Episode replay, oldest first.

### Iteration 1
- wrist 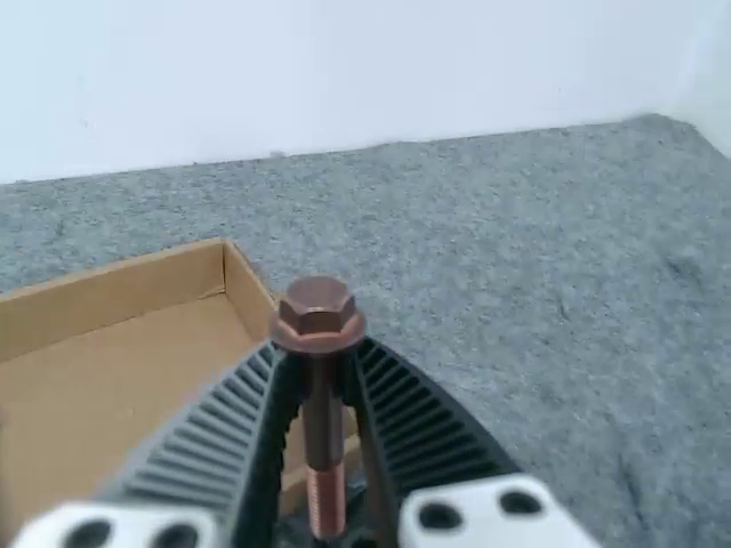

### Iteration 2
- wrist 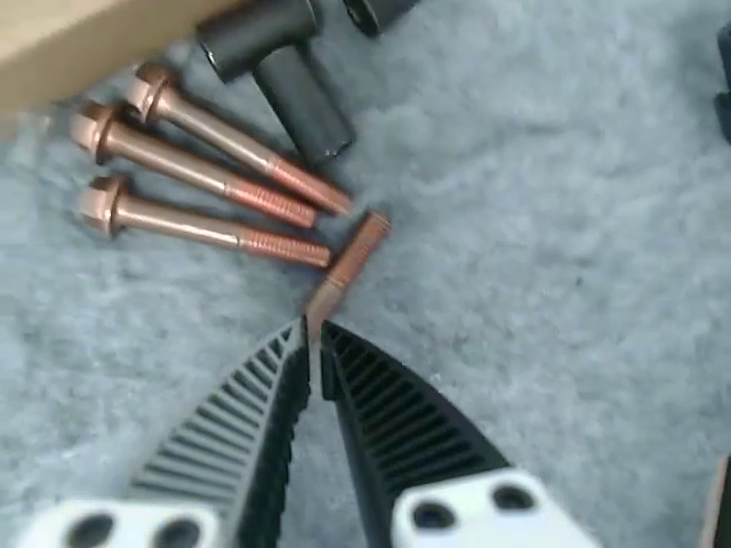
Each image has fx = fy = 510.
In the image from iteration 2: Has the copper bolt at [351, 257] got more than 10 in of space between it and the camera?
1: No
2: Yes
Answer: 1
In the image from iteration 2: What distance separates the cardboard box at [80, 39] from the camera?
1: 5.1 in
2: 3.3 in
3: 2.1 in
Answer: 1
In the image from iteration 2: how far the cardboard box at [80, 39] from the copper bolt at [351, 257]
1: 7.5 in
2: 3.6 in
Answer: 2
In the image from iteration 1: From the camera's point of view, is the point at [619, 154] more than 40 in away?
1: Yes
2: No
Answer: 2
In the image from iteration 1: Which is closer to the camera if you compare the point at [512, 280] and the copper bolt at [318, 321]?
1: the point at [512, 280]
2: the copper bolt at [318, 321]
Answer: 2
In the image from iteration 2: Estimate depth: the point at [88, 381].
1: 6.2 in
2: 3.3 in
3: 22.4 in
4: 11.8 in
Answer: 1
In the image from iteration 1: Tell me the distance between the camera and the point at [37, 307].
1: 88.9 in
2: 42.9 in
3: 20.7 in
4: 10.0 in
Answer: 4
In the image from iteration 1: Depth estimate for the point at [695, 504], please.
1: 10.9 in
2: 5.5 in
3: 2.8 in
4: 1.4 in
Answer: 1
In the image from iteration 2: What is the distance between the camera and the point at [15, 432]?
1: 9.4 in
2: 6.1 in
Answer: 2
